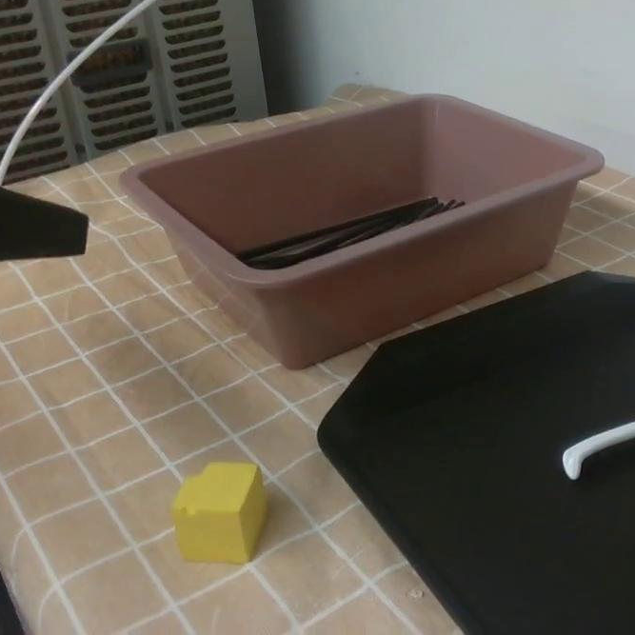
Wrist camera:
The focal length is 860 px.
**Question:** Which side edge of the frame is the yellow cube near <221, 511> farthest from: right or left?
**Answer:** Right

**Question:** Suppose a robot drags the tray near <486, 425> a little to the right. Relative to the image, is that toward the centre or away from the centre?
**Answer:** Away from the centre

